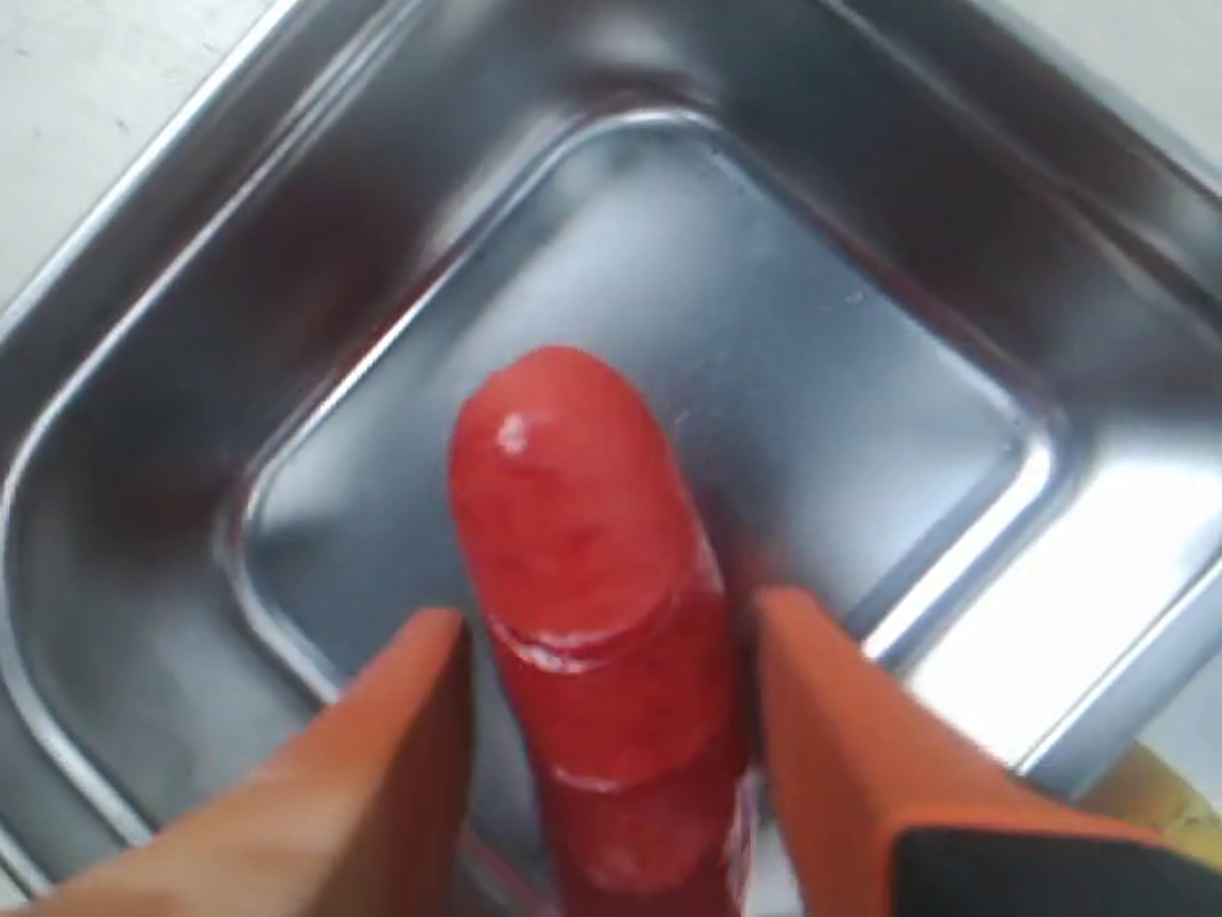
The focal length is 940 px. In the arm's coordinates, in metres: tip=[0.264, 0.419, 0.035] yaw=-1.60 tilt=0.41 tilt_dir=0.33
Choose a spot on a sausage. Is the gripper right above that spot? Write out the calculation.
Sausage: pixel (583, 556)
Spot straight below the gripper: (621, 683)
Error right in the image ≈ -0.003 m
Error up in the image ≈ 0.019 m
Image right, in the arm's axes = (cos(yaw), sin(yaw)) = (cos(-1.60), sin(-1.60)) = (-0.029, -1.000)
Image up, in the arm's axes = (-sin(yaw), cos(yaw)) = (1.000, -0.029)
Move = error right * image right + error up * image up = -0.003 * (-0.029, -1.000) + 0.019 * (1.000, -0.029) = (0.019, 0.002) m
Goal = tip + move = (0.264, 0.419) + (0.019, 0.002) = (0.283, 0.421) m
Distance to move = sqrt(0.019^2 + 0.002^2) = 0.019 m
Lined up (within 0.02 m)? 0.019 < 0.02, so yes
